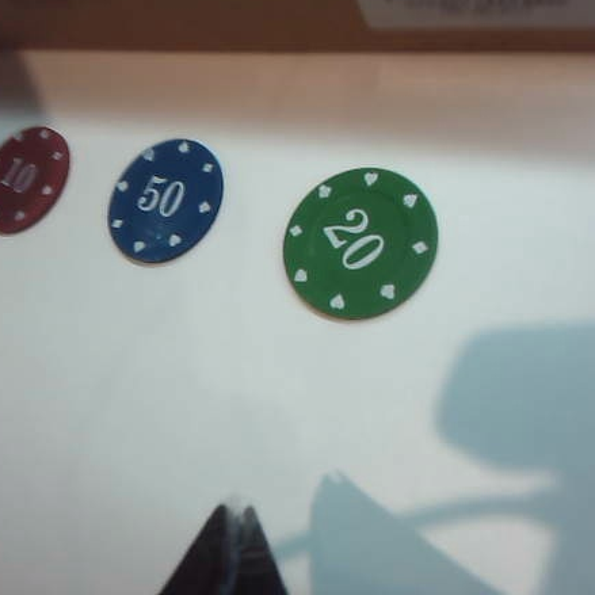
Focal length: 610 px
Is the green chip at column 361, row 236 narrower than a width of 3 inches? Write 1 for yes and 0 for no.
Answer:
1
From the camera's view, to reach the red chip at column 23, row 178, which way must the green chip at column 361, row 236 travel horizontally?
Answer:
left
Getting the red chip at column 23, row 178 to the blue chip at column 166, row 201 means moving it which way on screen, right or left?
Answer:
right
